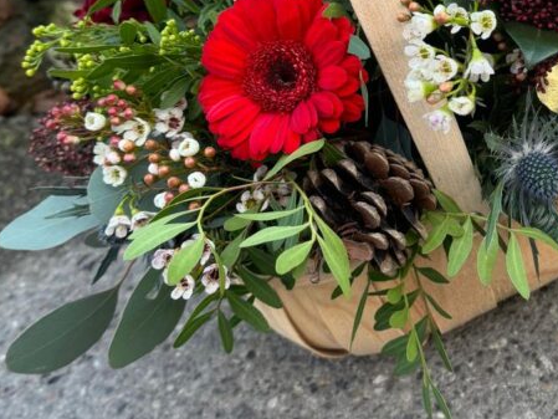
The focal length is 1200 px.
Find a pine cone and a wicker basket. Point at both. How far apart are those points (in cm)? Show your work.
Pine cone: pixel (370, 202), depth ≈ 56.1 cm
Wicker basket: pixel (435, 149), depth ≈ 56.3 cm
Offset in the image plane ≈ 3.9 cm
Depth offset = 56.3 − 56.1 = 0.2 cm
Total distance = √(offset in the image plane² + depth offset²) = √(3.9² + 0.2²) = 3.9 cm
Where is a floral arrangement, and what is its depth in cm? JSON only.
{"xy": [485, 15], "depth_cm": 55.1}
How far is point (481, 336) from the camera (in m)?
0.677
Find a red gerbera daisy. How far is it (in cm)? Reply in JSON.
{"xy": [279, 73], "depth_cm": 56.7}
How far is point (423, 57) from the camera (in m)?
0.541
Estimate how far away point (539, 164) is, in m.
0.563
